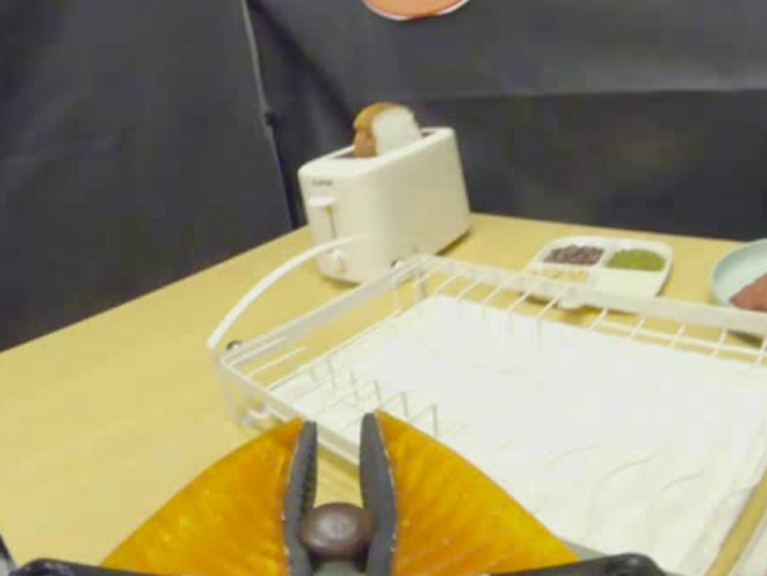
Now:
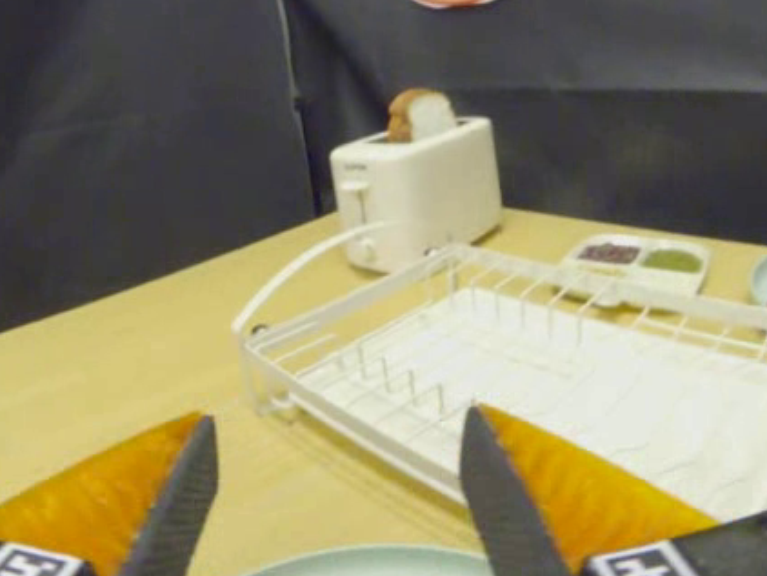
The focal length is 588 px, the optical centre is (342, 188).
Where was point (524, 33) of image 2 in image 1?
[486, 41]
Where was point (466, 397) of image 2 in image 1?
[418, 404]
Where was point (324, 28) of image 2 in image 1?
[291, 42]
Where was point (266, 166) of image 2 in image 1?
[239, 182]
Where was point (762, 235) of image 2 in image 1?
[730, 230]
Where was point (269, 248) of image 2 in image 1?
[245, 264]
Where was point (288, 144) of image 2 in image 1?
[260, 159]
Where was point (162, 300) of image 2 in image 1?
[143, 318]
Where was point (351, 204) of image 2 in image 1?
[321, 219]
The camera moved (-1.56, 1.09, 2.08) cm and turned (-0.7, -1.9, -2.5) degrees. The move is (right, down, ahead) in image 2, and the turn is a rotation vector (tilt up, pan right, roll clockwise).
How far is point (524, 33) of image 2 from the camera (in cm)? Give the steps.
Match in image 1: (486, 41)
Lens distortion: too large to triangulate
Estimated depth ≈ 86.2 cm
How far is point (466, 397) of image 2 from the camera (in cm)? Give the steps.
Match in image 1: (418, 404)
Lens distortion: too large to triangulate
Estimated depth ≈ 41.0 cm
